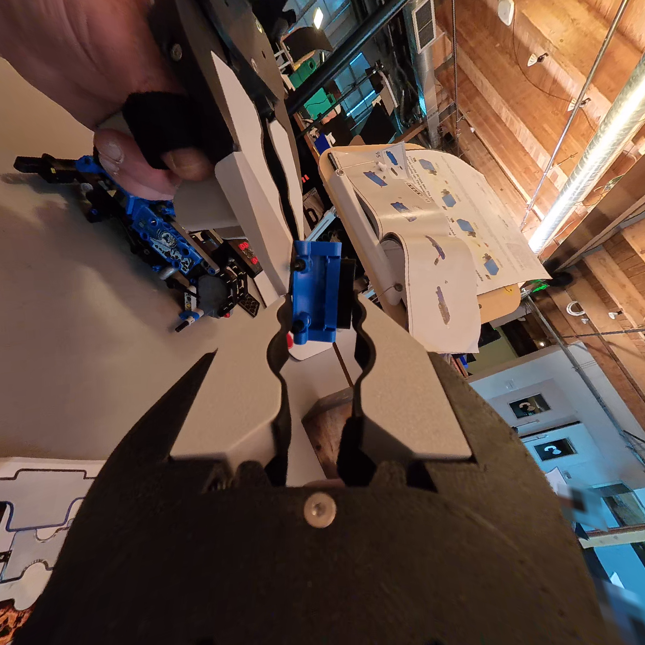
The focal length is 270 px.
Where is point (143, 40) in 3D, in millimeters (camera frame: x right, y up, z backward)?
(-75, 118, -113)

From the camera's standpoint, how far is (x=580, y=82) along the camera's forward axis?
9.076 feet

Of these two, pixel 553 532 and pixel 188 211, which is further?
pixel 188 211

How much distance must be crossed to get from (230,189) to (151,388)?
170 millimetres

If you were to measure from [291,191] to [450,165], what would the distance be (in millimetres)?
480

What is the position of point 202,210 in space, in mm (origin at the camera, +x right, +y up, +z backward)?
(-62, 57, -139)

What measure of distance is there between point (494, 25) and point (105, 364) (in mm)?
6477

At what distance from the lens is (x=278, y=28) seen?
308.6 centimetres

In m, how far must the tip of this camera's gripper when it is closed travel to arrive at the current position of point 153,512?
0.117

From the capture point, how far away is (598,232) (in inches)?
129.89

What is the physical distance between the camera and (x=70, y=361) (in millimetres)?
176

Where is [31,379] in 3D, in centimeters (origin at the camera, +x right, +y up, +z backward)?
(-16.8, -3.3, -15.6)

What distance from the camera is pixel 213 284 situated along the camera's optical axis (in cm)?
25.7

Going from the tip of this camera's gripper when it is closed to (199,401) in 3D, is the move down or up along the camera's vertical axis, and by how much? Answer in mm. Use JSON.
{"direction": "down", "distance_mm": 37}

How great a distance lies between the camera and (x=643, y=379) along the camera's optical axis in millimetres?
4597

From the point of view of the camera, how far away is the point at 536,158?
469.9 centimetres

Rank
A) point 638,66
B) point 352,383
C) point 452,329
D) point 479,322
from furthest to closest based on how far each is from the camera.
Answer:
1. point 638,66
2. point 352,383
3. point 479,322
4. point 452,329

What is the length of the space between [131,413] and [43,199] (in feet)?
0.587

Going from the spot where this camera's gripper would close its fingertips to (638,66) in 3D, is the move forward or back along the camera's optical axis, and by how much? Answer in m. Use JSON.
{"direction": "forward", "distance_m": 1.596}

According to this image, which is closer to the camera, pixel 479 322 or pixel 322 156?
pixel 479 322

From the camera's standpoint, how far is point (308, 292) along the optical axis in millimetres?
147

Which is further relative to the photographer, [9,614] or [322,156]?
[322,156]

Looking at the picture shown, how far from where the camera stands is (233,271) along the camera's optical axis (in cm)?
27.0

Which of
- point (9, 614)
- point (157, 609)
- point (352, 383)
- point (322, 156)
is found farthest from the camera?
point (352, 383)

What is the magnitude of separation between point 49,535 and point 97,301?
5.77 inches

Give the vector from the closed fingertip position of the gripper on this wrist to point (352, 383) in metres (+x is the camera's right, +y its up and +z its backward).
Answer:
(0.058, -0.134, -0.378)

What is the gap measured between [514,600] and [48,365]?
0.233 m
